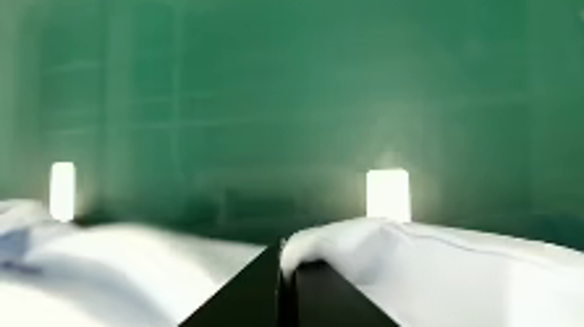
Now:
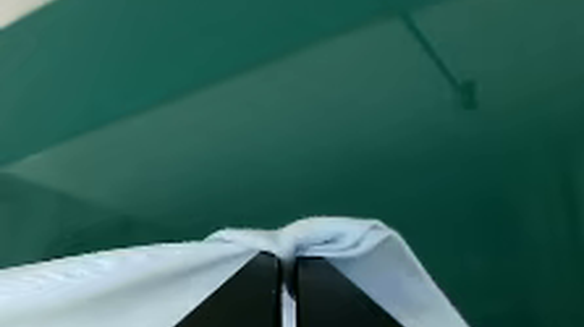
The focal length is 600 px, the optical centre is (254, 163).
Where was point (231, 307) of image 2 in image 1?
on the gripper
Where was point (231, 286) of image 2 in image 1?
on the gripper
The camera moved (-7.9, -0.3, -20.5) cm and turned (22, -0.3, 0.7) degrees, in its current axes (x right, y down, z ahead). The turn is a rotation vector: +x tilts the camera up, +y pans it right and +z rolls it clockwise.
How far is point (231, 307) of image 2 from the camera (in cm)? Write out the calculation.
In image 1: it moves with the camera, so can't triangulate
Depth by eye ≈ 12.1 cm
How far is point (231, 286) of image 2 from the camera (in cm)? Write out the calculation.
In image 1: it moves with the camera, so can't triangulate
Depth by eye ≈ 13.3 cm
